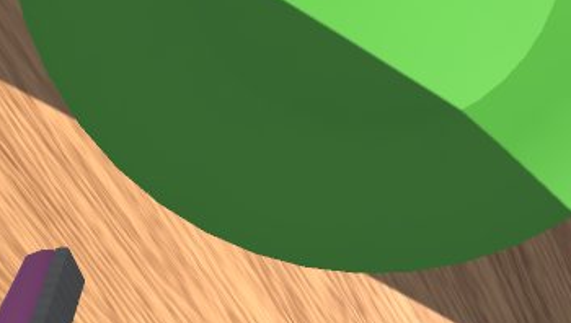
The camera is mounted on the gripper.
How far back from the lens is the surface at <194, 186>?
22.8 cm
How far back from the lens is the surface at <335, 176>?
23.0 cm
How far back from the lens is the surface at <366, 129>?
22.8 cm
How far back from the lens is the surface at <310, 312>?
27.0 cm
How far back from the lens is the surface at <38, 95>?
24.1 cm
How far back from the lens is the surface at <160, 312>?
27.8 cm
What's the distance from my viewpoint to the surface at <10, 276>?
27.8 cm
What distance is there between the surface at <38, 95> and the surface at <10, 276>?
7.8 cm
